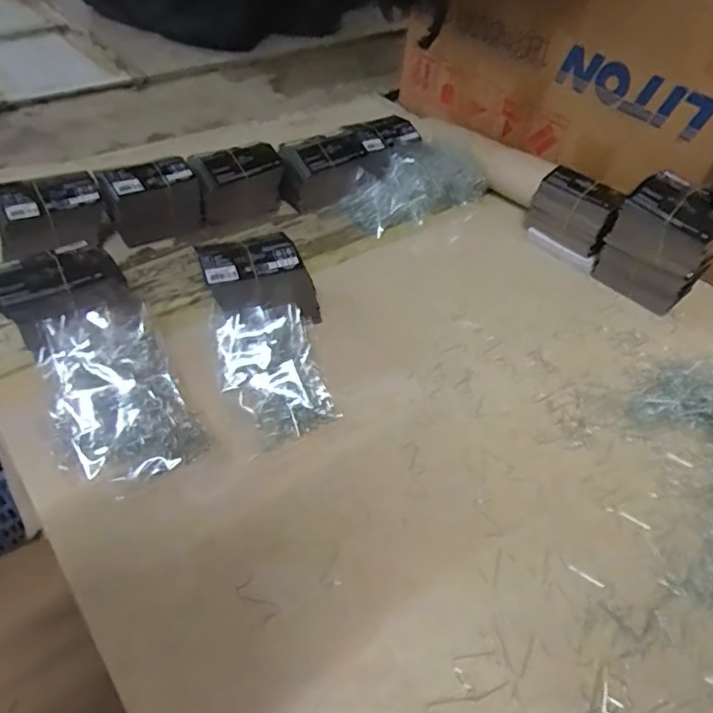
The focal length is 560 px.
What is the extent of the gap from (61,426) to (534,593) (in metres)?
0.408

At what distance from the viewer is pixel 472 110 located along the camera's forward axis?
911 millimetres

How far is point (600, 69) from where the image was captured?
0.727 metres

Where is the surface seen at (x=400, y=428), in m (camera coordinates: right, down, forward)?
(0.040, 0.067, 0.519)

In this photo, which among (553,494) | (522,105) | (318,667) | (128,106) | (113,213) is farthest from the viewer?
(128,106)

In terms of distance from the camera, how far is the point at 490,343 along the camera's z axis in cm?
60.8

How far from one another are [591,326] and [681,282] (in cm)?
10.8

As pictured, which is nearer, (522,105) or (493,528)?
(493,528)

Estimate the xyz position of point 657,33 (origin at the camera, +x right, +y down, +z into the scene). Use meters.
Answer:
(0.350, -0.376, 0.653)

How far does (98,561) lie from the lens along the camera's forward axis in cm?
41.3

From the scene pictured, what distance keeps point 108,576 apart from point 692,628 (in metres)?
0.432

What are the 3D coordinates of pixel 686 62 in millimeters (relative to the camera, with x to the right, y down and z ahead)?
(380, -339, 647)

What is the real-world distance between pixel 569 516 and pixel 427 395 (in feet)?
0.546

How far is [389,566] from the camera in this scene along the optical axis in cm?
43.2

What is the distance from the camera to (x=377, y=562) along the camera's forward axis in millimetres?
434

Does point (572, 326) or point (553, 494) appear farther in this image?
point (572, 326)

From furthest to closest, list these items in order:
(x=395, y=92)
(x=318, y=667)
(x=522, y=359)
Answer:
1. (x=395, y=92)
2. (x=522, y=359)
3. (x=318, y=667)

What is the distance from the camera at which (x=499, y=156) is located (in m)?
0.829

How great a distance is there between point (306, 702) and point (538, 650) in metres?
0.165

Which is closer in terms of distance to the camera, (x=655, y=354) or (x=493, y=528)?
(x=493, y=528)

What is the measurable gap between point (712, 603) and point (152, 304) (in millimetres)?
577

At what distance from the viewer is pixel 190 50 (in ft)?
3.715

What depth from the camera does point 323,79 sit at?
107.2 cm
